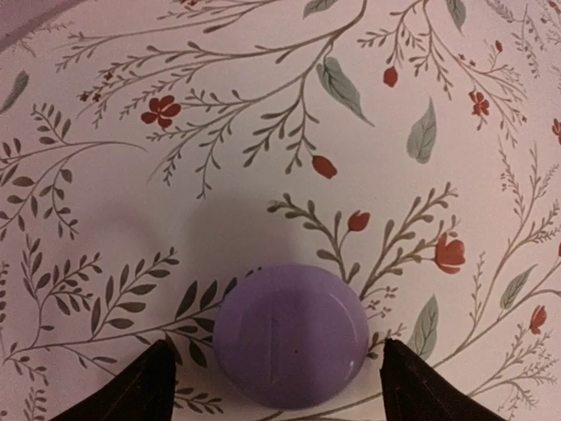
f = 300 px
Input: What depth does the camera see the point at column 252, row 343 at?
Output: That's 82 millimetres.
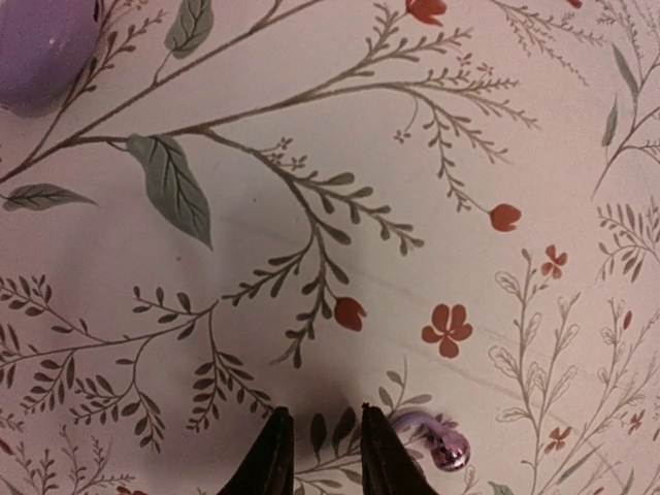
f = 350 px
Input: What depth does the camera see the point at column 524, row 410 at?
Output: That's 104 millimetres.
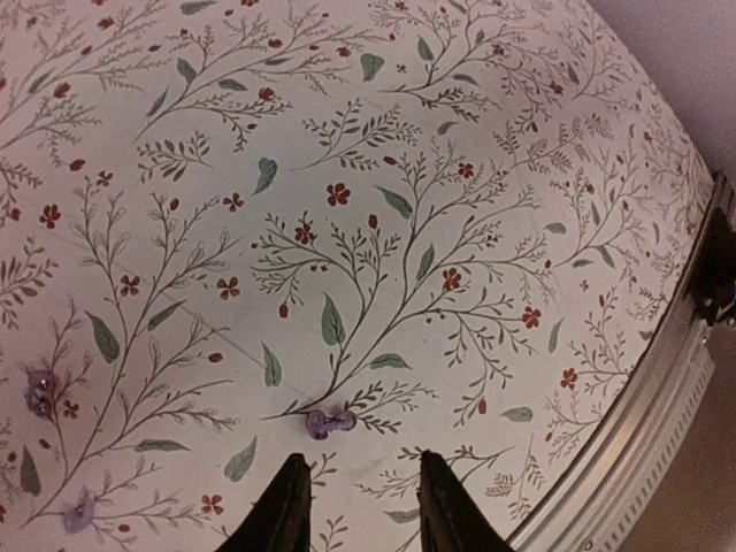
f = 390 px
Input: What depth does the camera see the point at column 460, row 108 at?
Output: That's 302 millimetres.
